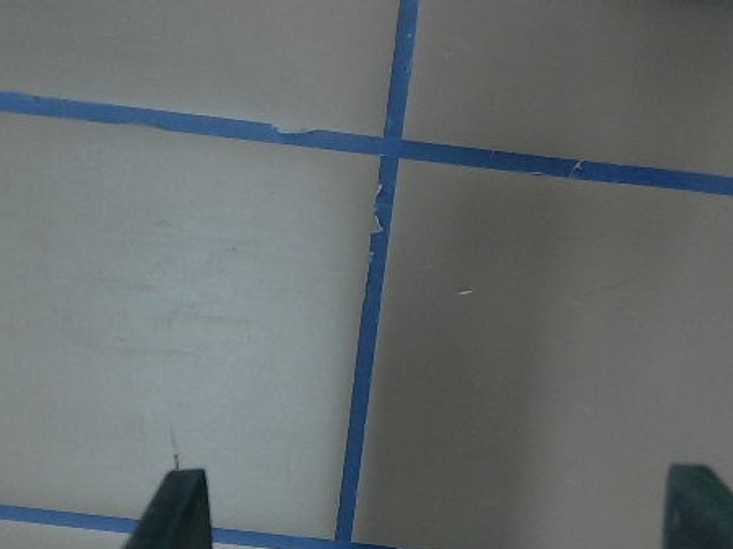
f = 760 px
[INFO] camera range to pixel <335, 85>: 40 cm.
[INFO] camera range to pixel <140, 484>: 44 cm.
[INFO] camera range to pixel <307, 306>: 42 cm.
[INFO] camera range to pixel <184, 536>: 13 cm.
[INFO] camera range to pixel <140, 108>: 40 cm.
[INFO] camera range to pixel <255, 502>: 44 cm.
